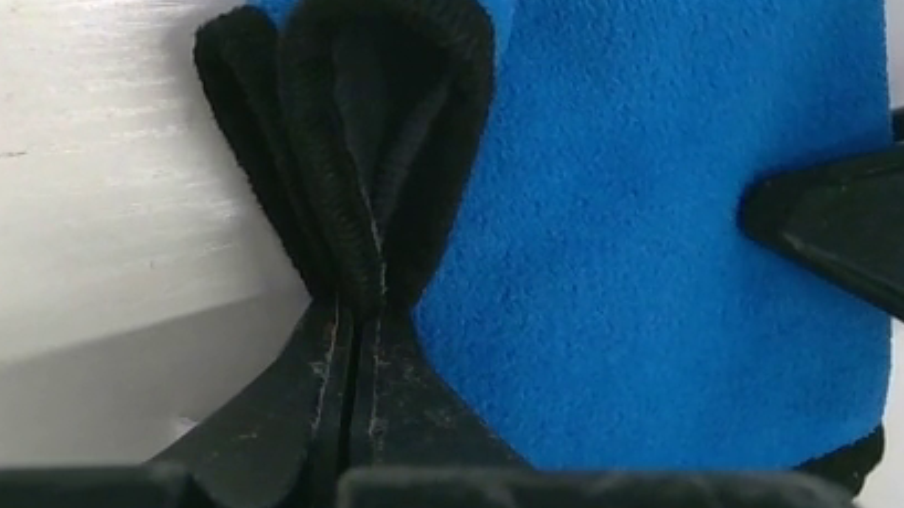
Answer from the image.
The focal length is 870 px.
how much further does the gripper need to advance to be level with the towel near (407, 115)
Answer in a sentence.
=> Projected onto the approach axis, the distance from the fingertips to the towel near (407, 115) comes to 1.1 centimeters.
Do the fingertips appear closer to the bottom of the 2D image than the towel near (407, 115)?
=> Yes.
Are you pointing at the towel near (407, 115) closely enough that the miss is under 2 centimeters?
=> No
